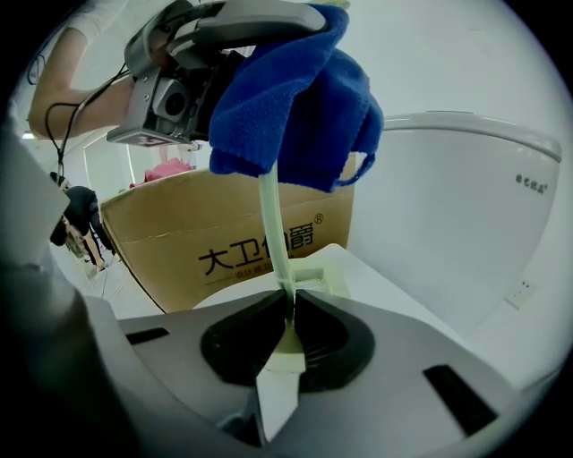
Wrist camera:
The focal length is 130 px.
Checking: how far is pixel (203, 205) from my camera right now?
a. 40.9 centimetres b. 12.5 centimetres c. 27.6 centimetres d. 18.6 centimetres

c

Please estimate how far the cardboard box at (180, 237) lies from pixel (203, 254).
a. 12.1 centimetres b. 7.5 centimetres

b

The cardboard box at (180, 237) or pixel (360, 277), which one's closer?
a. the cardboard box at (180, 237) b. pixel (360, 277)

b

